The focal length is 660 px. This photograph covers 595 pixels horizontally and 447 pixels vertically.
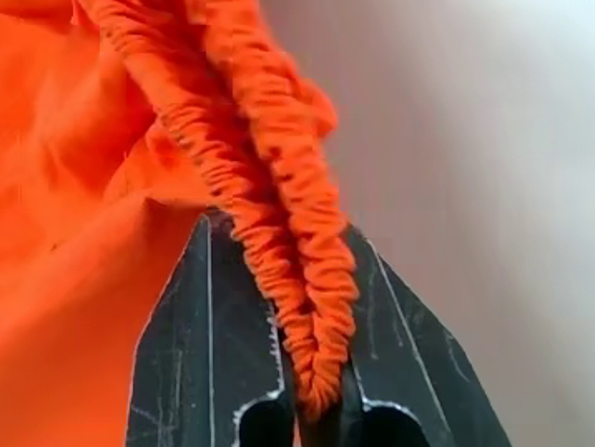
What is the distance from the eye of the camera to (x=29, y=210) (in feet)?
0.557

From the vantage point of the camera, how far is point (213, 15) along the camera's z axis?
0.069 m

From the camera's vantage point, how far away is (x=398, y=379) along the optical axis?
0.063 meters

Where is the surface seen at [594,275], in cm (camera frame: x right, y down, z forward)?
(5.6, 0.9, 13.1)

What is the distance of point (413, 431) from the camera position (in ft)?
0.200

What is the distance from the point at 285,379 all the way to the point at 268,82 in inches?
1.19

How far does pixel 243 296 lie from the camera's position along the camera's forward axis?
0.067m

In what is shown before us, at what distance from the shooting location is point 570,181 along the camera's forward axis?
0.458ft

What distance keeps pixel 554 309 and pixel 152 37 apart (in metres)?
0.095

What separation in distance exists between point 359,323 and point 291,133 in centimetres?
2.1

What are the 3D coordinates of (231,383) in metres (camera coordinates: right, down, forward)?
(-0.006, 0.014, 0.060)

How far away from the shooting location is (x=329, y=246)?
69mm

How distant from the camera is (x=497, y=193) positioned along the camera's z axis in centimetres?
14.4

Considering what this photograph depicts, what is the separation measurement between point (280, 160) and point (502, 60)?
0.353ft

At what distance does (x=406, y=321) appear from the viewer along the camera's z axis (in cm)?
6.9

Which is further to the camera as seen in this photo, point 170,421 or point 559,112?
point 559,112

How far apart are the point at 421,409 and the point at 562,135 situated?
0.331 ft

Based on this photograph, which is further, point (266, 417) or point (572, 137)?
point (572, 137)

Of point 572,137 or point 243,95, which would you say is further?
point 572,137

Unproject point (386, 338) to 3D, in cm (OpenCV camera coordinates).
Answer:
(0.9, 1.1, 6.6)
